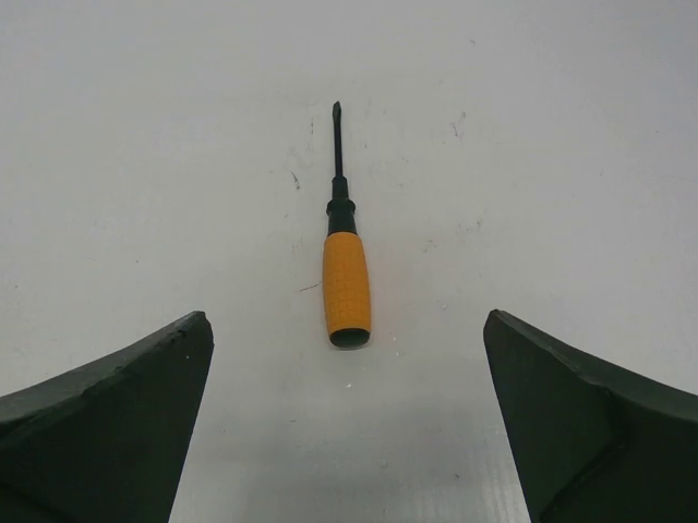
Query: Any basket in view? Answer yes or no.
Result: no
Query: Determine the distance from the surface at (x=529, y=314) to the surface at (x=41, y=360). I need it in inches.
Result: about 9.4 in
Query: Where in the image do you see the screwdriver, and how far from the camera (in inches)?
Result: (x=346, y=286), 8.6 in
